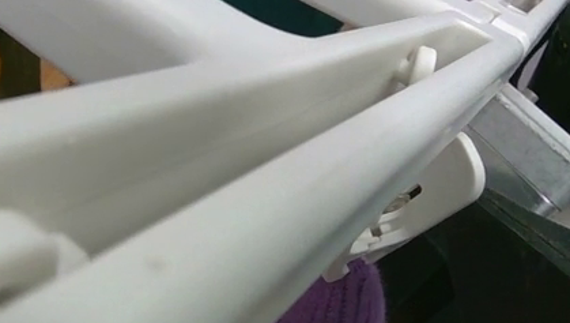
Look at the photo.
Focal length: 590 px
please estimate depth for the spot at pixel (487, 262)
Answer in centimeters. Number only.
11.8
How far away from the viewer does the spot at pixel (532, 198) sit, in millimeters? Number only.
176
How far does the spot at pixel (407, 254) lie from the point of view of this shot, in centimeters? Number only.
22.3
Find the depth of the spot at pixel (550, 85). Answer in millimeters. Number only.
246
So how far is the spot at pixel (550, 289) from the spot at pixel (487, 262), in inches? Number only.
1.0
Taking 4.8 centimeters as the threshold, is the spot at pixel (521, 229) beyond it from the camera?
yep
